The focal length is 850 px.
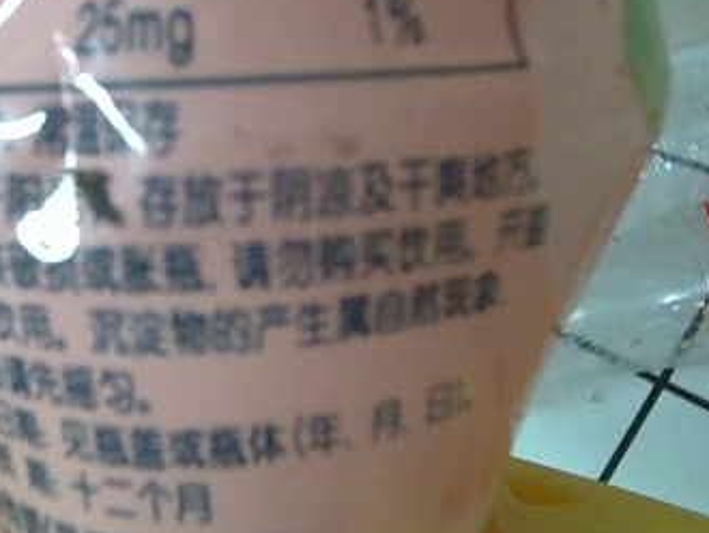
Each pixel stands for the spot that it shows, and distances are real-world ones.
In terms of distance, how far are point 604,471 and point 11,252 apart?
35.2 centimetres

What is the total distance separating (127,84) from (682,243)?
0.39 meters

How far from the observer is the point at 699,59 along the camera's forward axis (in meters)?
0.43

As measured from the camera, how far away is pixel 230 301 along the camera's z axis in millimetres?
49

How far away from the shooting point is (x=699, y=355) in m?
0.38

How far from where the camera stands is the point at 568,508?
80 millimetres

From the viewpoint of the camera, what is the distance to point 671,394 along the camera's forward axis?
373 mm

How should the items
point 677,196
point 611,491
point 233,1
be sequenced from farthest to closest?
point 677,196, point 611,491, point 233,1

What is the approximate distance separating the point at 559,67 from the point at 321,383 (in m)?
0.03

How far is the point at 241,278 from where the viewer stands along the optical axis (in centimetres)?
4.8

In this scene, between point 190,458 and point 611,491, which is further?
point 611,491

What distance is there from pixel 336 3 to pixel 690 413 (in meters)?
0.35

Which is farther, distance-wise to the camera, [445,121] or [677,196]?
[677,196]

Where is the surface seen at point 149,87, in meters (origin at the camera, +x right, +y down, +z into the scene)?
(-0.011, -0.010, 0.046)

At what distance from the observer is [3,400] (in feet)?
0.17

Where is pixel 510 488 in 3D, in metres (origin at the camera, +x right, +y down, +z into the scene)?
(0.014, 0.021, 0.085)

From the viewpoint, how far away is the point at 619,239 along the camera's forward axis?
41.0cm

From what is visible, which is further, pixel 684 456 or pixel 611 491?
pixel 684 456

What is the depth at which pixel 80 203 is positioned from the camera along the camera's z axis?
0.05m

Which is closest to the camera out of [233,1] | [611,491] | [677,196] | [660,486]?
[233,1]

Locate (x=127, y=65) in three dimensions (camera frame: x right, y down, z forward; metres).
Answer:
(-0.013, -0.011, 0.045)

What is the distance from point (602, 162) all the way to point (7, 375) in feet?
0.14
